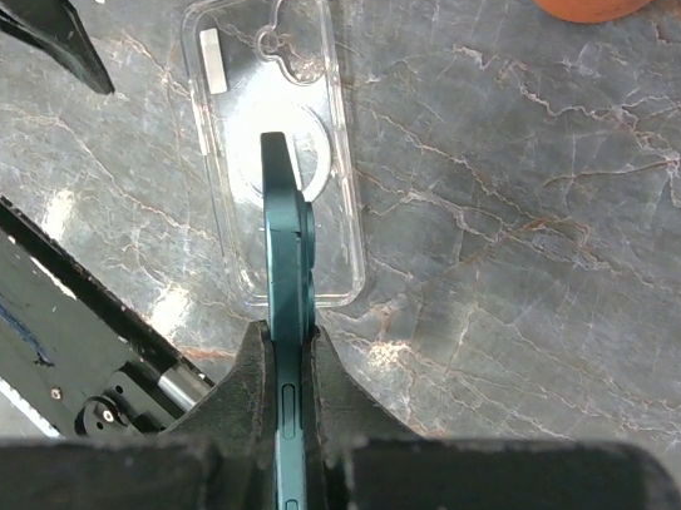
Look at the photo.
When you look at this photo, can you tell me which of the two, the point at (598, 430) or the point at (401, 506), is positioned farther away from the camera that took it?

point at (598, 430)

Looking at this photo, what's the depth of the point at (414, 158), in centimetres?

24.7

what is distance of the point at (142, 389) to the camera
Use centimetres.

33.2

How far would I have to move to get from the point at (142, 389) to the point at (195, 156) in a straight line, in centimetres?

15.4

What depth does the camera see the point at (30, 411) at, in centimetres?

39.0

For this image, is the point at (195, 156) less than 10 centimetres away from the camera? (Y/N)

N

